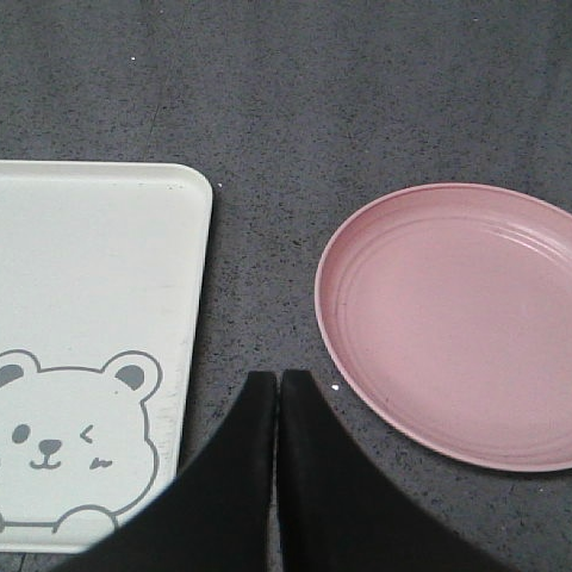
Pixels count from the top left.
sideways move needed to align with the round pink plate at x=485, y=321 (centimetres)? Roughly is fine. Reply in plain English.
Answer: Taken left-right from the claw, the round pink plate at x=485, y=321 is located 13cm right.
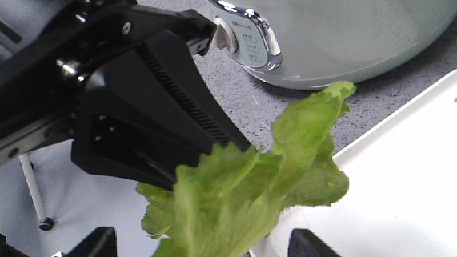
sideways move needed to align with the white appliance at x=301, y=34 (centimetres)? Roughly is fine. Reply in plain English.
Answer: Taken left-right from the claw, the white appliance at x=301, y=34 is located 9cm right.
